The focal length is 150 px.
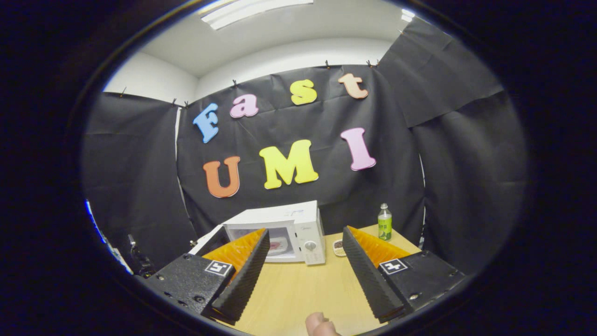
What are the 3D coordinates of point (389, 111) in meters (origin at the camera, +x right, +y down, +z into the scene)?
(0.649, -0.486, 0.875)

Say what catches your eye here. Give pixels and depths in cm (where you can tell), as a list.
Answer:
- small divided dish (339, 247)
- green bottle (384, 222): 54.1 cm
- white microwave (298, 224): 48.4 cm

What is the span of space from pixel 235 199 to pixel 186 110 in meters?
1.047

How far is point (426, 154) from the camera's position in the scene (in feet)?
2.346

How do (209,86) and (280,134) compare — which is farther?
(209,86)

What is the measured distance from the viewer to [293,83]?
3.154 feet

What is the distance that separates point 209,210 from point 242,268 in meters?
1.070

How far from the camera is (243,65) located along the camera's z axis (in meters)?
1.213

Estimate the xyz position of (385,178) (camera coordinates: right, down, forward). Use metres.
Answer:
(0.566, 0.062, 0.881)

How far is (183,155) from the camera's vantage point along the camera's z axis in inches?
37.12

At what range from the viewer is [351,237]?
112 millimetres

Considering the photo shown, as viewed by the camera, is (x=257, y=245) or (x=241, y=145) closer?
(x=257, y=245)

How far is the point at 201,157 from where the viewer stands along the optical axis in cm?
94.8

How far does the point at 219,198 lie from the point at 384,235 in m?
1.017

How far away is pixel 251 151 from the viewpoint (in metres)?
0.961

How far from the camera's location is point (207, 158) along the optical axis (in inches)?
37.38

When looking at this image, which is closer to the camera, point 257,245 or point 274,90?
point 257,245

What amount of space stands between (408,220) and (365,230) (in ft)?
1.520
